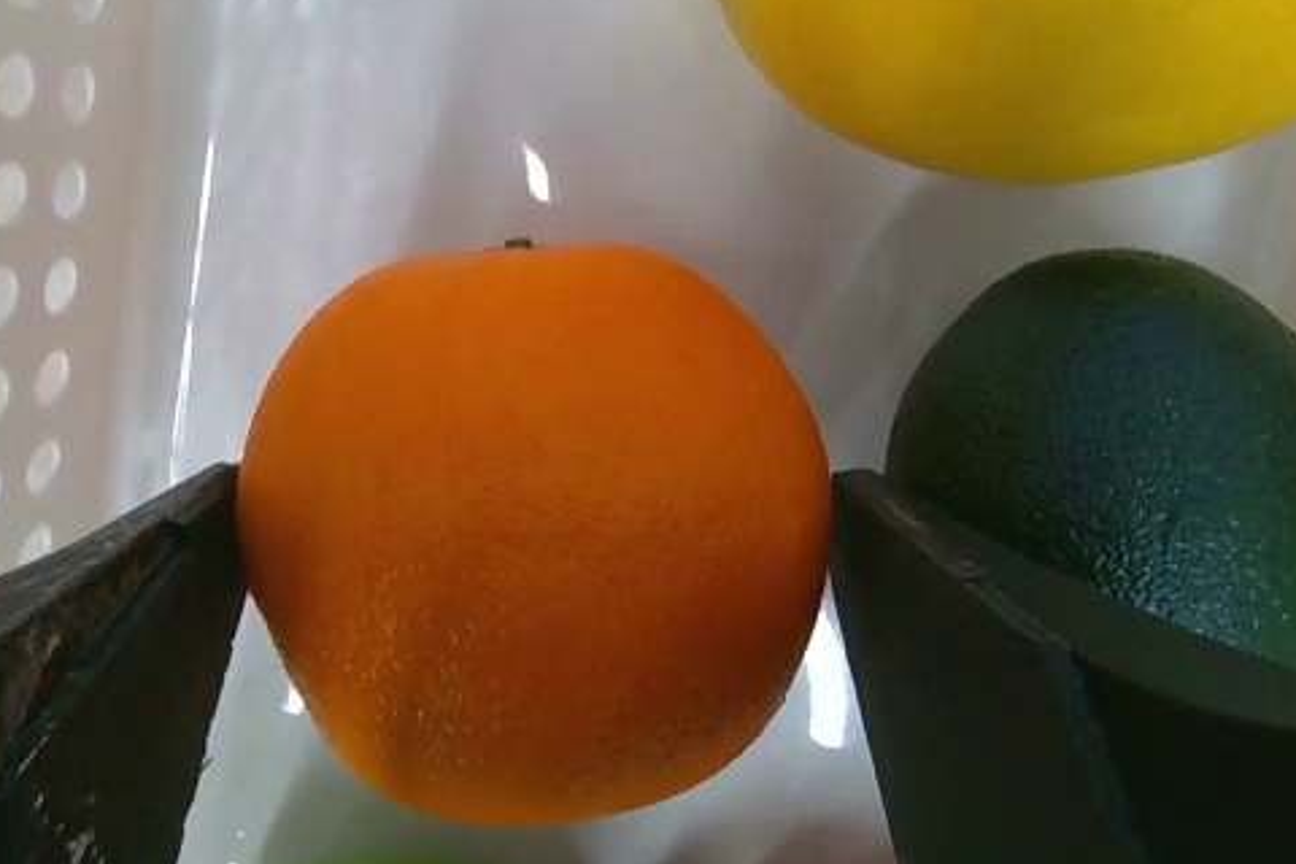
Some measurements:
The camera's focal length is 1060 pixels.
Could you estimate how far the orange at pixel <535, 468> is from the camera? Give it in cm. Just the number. 10.8
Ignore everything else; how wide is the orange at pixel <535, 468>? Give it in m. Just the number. 0.067
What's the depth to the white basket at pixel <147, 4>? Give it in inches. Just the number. 6.7
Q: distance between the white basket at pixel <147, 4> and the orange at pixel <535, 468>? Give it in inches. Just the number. 4.4
